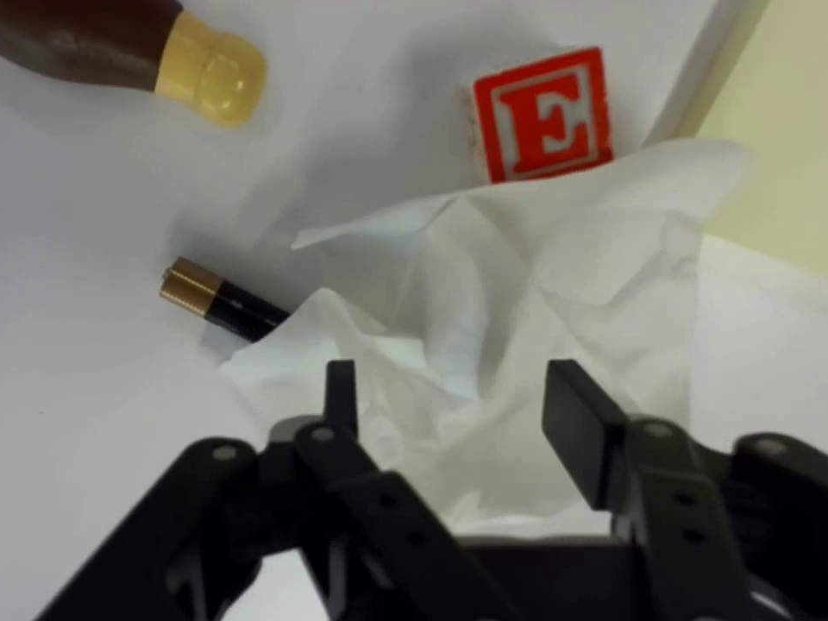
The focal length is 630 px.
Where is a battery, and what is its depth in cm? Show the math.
Location: (224, 299)
Endpoints: (164, 272), (272, 330)
Apparent size = √((272 - 164)² + (330 - 272)²) = 123 px
Real size ≈ 3.7 cm
Distance = focal length · real size / apparent size = 630 · 3.7 / 123 = 19.0 cm
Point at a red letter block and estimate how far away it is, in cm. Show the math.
Location: (544, 116)
Endpoints: (479, 130), (608, 104)
Apparent size = √((608 - 479)² + (130 - 104)²) = 132 px
Real size ≈ 3.0 cm
Distance = focal length · real size / apparent size = 630 · 3.0 / 132 = 14.3 cm
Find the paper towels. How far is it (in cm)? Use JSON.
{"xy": [508, 310], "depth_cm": 17.0}
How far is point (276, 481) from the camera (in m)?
0.117
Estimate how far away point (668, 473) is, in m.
0.103
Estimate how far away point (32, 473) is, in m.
0.236
